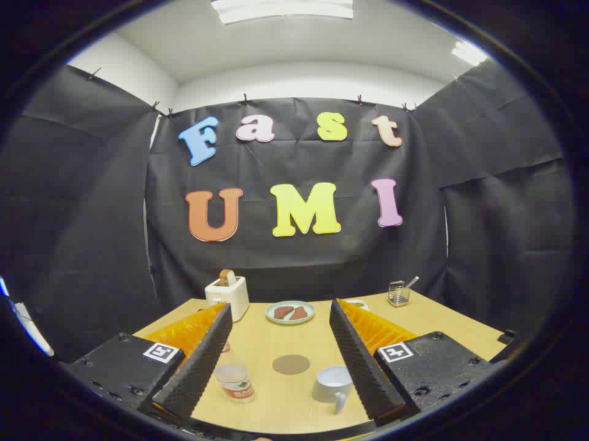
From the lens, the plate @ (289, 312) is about 70.4cm away.
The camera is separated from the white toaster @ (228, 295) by 65.0cm.
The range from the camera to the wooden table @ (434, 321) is 48.2cm.
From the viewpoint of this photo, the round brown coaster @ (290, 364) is 40.4cm away.
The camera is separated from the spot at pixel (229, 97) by 113.1cm.
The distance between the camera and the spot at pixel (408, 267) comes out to 100.6cm.
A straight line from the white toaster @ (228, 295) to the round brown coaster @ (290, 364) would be 36.2cm long.
